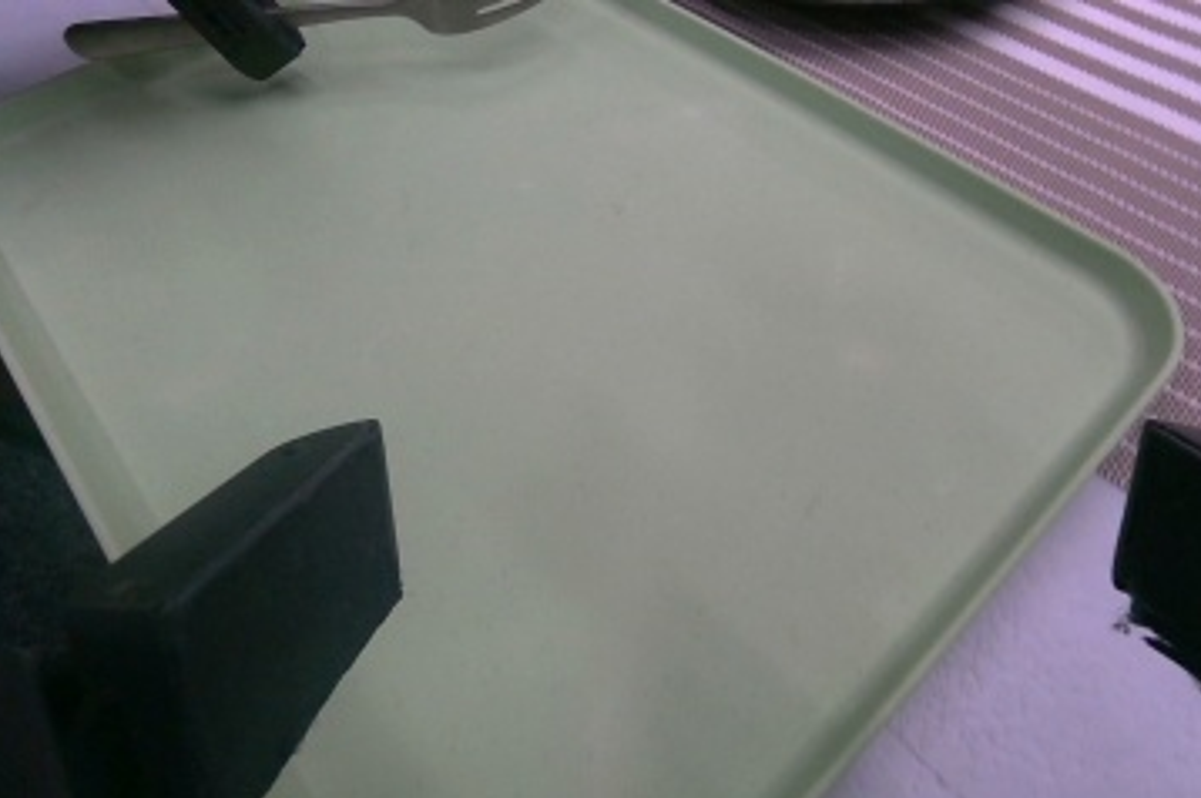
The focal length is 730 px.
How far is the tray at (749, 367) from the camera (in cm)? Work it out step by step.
True span ≈ 30.9 cm
Edge pixels: (35, 402), (1142, 402)
Span in pixels = 1142 − 35 = 1107 px
Depth = focal length × true span ÷ span in pixels = 730 × 30.9 ÷ 1107 = 20.4 cm
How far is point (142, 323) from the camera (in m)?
0.234
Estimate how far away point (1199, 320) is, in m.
0.225
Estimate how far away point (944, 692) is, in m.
0.170
